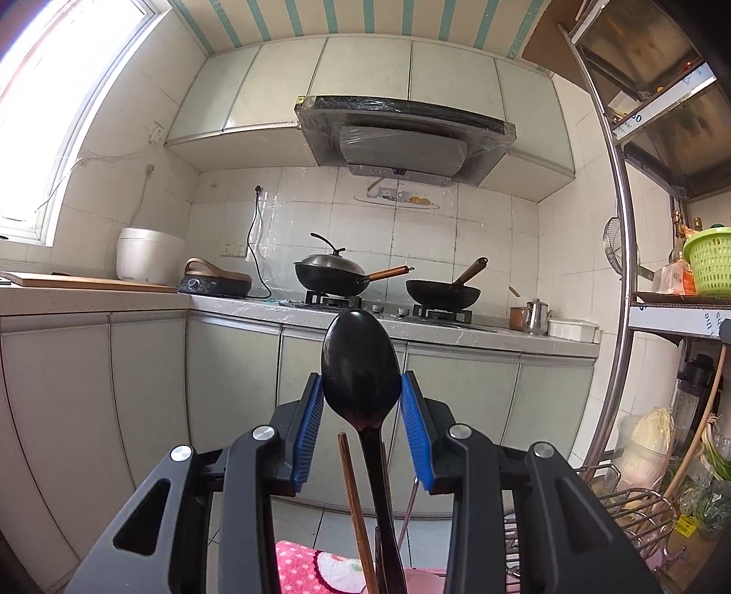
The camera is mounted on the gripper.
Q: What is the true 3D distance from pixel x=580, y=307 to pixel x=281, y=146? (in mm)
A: 1586 mm.
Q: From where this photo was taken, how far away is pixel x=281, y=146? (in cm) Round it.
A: 119 cm.
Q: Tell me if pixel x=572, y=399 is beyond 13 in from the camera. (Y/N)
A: Y.
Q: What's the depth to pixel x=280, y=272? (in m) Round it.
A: 1.42 m.
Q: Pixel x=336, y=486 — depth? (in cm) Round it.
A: 87 cm.
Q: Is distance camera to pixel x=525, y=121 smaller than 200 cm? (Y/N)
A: Y.
